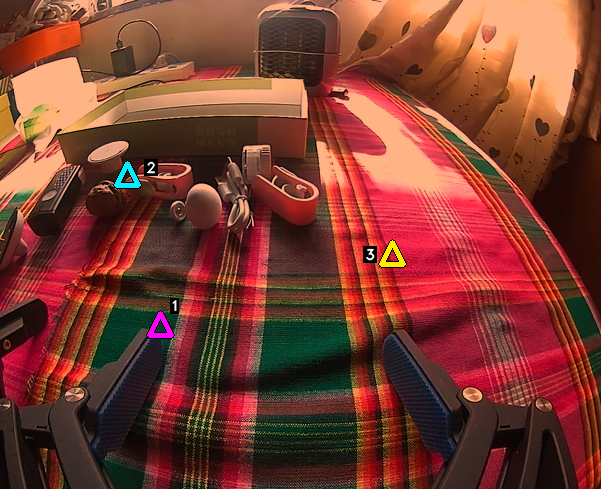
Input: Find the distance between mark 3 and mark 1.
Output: 127 mm.
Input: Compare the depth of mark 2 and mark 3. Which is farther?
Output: Mark 2.
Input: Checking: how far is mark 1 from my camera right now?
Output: 117 mm.
